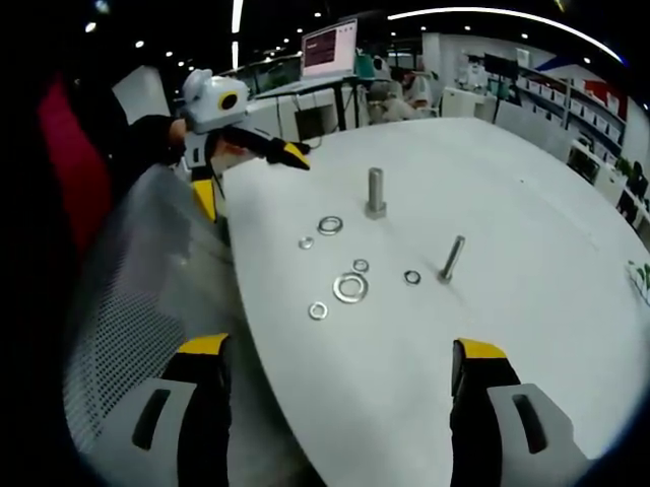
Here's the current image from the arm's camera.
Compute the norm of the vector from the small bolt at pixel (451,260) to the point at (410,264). 2.1 inches
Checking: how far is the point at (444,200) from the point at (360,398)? 11.9 inches
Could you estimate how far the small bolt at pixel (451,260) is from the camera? 7.4 inches
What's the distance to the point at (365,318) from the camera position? 7.7 inches
